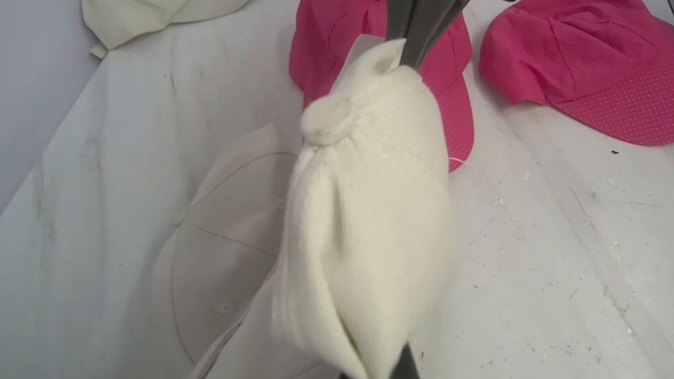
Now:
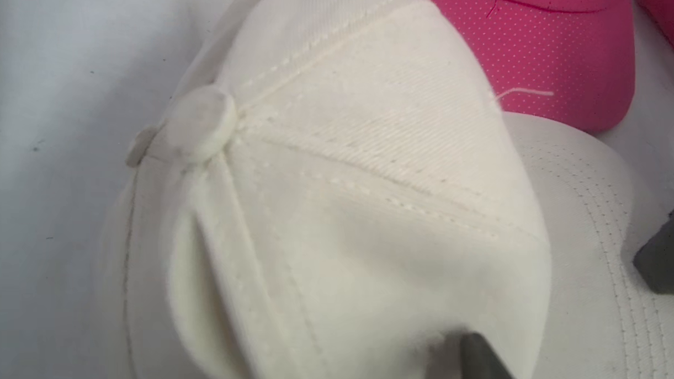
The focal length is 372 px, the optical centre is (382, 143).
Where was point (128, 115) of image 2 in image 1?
[161, 236]
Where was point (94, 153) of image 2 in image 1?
[145, 261]
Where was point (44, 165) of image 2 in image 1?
[124, 271]
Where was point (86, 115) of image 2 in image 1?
[142, 241]
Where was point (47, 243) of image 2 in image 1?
[126, 310]
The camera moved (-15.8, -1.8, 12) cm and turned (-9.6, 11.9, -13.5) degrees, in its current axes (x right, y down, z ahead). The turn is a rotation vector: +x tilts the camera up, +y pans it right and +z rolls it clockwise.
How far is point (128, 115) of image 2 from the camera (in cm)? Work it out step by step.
In image 1: (161, 236)
Lens distortion: small
Without the rotation = (161, 236) rotated by (9.6, -11.9, 13.5) degrees = (34, 111)
Parallax in x = 34 - 128 = -94 px
Pixels from centre = 34 - 382 = -348 px
Depth = (focal length × move right - pixels from centre × move ahead) / parallax = (372 × (-15.8) - (-348) × 12) / (-94) = (-5877.6 - (-4176)) / (-94) = -1701.6 / (-94) = 18.1 cm
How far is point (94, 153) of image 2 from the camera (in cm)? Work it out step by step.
In image 1: (145, 261)
Lens distortion: small, but non-square pixels can throw off triangulation
Estimated depth ≈ 17.6 cm
